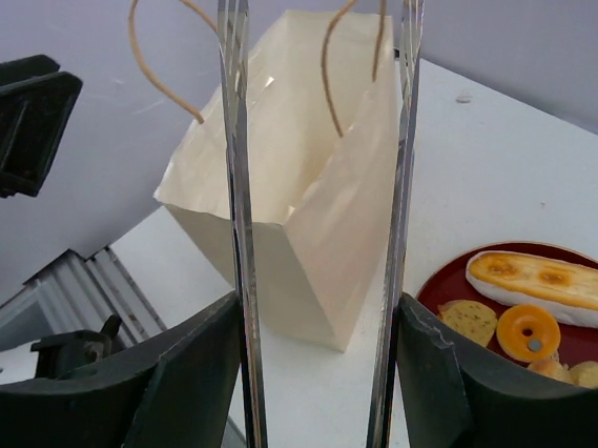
[request] If the donut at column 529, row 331 were knocked straight sideways toward the farther of the photo's left and right edges, which edge would it head for, right or left?
[reply] left
[request] Nudging the donut sideways with fingers on its left side in the camera's view: away from the gripper or toward the gripper?
[reply] away from the gripper
